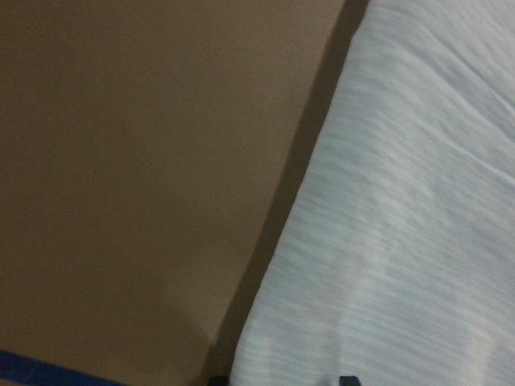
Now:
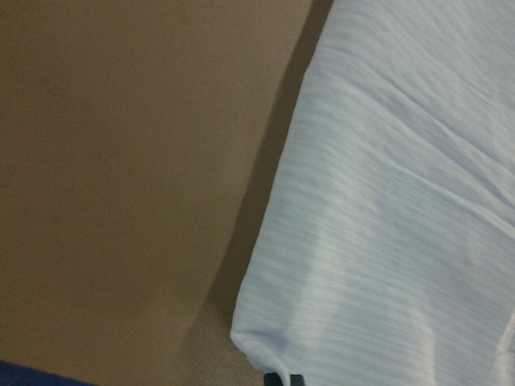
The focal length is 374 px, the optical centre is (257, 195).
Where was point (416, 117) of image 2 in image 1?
[477, 90]
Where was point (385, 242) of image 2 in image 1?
[434, 230]
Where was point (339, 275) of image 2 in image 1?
[381, 264]
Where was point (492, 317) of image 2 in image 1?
out of view
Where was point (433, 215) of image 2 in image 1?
[489, 202]
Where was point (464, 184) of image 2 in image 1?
out of view
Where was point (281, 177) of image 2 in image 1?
[322, 152]
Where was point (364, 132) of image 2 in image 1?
[418, 105]
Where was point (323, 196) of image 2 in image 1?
[368, 176]
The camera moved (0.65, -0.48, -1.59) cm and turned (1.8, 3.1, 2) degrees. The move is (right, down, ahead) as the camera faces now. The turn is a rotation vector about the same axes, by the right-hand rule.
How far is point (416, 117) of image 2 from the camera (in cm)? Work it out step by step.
Match in image 1: (477, 90)
Lens distortion: small
Corrected for the turn = (477, 90) rotated by (-1.8, -3.1, -2) degrees = (445, 98)
Disparity in x = 445 - 416 = 29 px
Pixels from centre = 445 - 257 = 188 px
Depth = (focal length * move right - pixels from centre * move ahead) / disparity = (374 * 0.65 - 188 * (-1.59)) / 29 = (243.1 - (-298.92)) / 29 = 542.02 / 29 = 18.7 cm
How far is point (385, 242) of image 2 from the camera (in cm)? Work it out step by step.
Match in image 1: (434, 230)
Lens distortion: small
Corrected for the turn = (434, 230) rotated by (-1.8, -3.1, -2) degrees = (412, 235)
Disparity in x = 412 - 385 = 27 px
Pixels from centre = 412 - 257 = 155 px
Depth = (focal length * move right - pixels from centre * move ahead) / disparity = (374 * 0.65 - 155 * (-1.59)) / 27 = (243.1 - (-246.45)) / 27 = 489.55 / 27 = 18.1 cm
